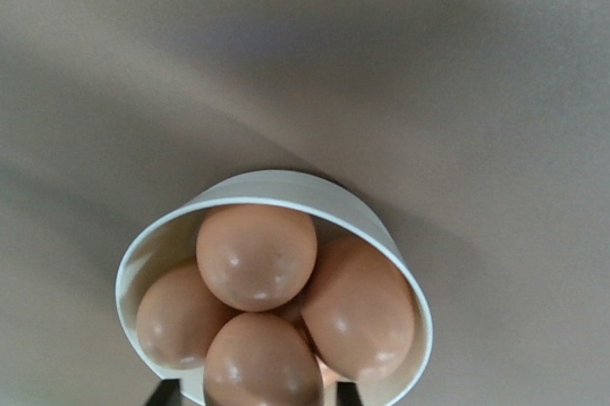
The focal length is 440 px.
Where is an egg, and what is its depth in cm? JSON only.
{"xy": [255, 247], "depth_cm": 13.5}
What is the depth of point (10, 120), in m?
0.181
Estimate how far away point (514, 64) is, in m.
0.141
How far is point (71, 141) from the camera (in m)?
0.182
